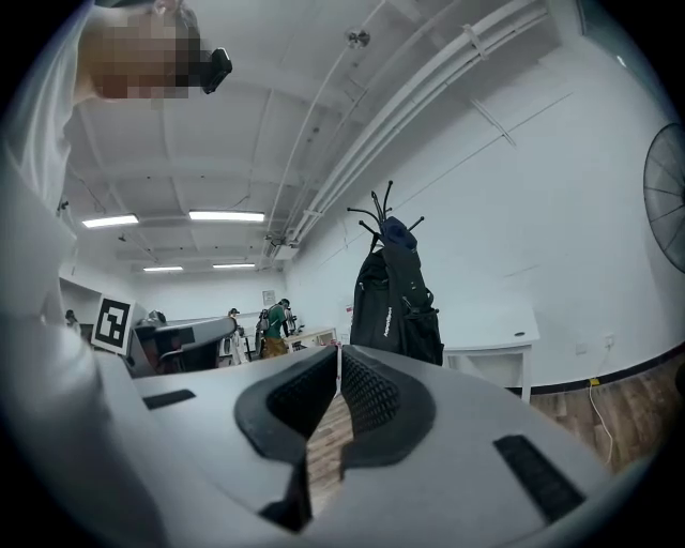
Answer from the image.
Pick the farther one: pixel <258, 198> or pixel <443, 319>. pixel <258, 198>
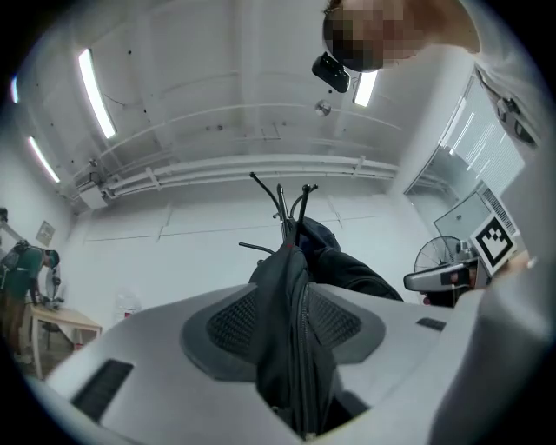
Pick the farther one: pixel <338, 143> or pixel <303, 156>. pixel <338, 143>
